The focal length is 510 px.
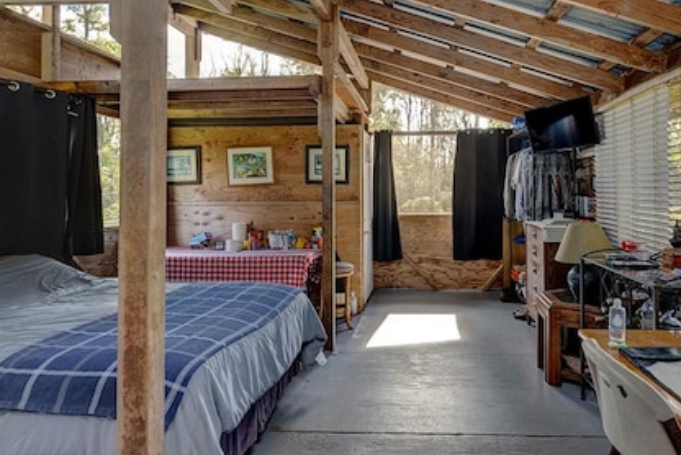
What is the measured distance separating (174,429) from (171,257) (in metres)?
3.56

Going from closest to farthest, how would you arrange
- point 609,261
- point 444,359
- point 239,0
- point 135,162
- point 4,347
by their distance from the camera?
point 135,162
point 4,347
point 609,261
point 444,359
point 239,0

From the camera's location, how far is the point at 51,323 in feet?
8.92

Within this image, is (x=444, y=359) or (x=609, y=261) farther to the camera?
(x=444, y=359)

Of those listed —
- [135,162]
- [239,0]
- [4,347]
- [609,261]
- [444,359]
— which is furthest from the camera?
[239,0]

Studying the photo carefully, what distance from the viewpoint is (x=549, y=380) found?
11.1ft

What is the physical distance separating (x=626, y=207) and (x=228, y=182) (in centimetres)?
425

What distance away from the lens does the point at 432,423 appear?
9.45 ft

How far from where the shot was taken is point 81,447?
6.02ft

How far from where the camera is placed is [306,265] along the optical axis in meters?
4.99

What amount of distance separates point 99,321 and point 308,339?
142 centimetres

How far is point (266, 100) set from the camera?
4900 mm

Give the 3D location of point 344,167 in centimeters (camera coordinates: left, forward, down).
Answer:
(-7, 600, -70)

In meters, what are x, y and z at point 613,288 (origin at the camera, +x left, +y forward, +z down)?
(-1.89, 3.36, 0.43)

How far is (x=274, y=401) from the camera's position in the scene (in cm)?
310

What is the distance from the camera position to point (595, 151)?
4764 mm

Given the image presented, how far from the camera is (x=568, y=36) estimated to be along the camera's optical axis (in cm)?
333

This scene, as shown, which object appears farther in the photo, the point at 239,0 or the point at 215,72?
the point at 215,72

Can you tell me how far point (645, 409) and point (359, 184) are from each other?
492 centimetres

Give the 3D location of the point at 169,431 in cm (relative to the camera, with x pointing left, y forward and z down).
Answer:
(57, 185, 69)

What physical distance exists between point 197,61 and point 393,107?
2.67 metres

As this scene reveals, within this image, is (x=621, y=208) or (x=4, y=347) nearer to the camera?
(x=4, y=347)

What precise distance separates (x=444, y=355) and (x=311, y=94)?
2.40 m
